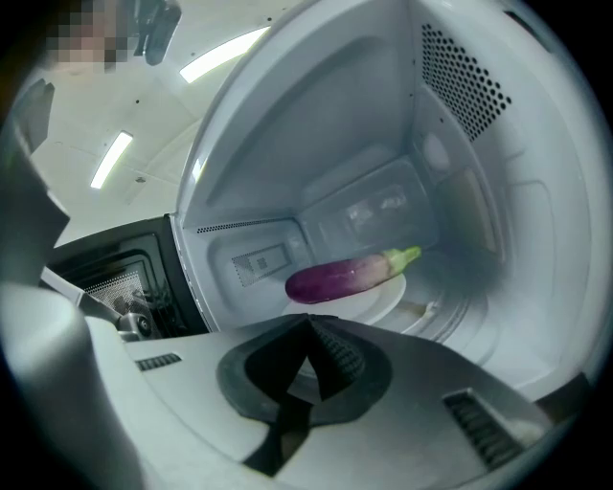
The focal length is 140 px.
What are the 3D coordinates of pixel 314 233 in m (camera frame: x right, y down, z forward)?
(0.018, -0.023, 0.356)

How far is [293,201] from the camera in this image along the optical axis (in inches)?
10.81

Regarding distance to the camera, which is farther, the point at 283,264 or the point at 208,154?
the point at 283,264

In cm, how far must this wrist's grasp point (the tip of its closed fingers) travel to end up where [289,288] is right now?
8.5

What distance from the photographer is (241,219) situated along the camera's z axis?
228mm

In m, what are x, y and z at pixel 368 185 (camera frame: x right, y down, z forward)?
(0.117, -0.110, 0.257)

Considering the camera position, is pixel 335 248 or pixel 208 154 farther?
pixel 335 248

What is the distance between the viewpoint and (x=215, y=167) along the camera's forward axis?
93 mm

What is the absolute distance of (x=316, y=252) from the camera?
1.190ft

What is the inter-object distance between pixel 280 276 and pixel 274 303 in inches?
2.48

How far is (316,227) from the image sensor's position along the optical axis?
0.35 meters

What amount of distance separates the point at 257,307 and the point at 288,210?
201mm

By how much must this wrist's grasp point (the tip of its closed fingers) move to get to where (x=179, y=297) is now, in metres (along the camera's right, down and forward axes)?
(-0.154, 0.017, 0.036)

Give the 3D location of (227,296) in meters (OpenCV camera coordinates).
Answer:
(-0.114, 0.077, 0.185)

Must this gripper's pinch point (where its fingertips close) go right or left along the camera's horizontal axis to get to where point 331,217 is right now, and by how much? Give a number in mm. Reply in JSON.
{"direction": "right", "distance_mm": 63}

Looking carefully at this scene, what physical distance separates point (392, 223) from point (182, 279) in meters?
0.35

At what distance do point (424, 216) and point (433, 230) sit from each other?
3.0 cm

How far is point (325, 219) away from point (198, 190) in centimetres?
26.2

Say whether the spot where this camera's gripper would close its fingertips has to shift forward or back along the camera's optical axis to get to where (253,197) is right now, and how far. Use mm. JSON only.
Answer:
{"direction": "forward", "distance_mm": 72}

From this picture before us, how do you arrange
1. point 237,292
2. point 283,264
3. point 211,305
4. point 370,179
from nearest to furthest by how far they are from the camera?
point 211,305
point 237,292
point 370,179
point 283,264

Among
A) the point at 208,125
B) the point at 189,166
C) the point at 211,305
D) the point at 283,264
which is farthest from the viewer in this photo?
the point at 283,264

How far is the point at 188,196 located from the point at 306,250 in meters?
0.27

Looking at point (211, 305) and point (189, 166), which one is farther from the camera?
point (211, 305)

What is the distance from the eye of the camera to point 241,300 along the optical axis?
207mm

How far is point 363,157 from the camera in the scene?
194 mm

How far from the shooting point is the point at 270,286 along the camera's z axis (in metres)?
0.27

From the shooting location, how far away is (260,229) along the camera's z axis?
0.887 ft
